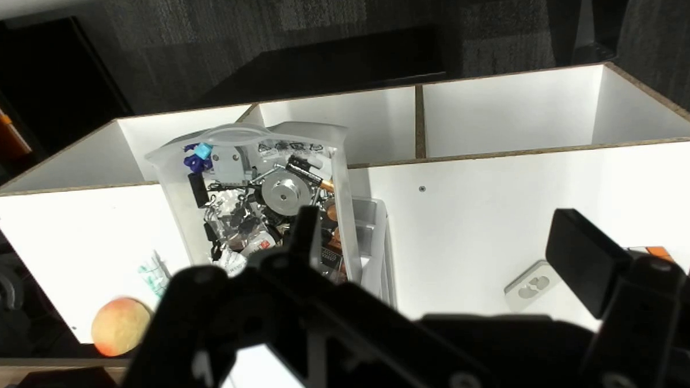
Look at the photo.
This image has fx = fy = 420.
- Can you tell how far the surface at column 79, row 255 is from the camera? No need to be exact.
- About 63 centimeters from the camera.
- The surface at column 647, row 90 and the surface at column 473, row 28: which one is nearer to the camera?
- Closer: the surface at column 647, row 90
- Give me the depth of the surface at column 467, row 36. No need to be exact.
- It's 113 centimeters away.
- What is the direct line distance between the surface at column 467, row 36 and the surface at column 615, row 312? No need to be exact.
- Somewhere around 116 centimeters.
- The surface at column 459, row 140 and the surface at column 615, row 312: which one is nearer to the camera?
- The surface at column 615, row 312, by the look of it.
- Along the viewing direction, how far away is the surface at column 434, row 273? No need to be exact.
- 55 centimeters.
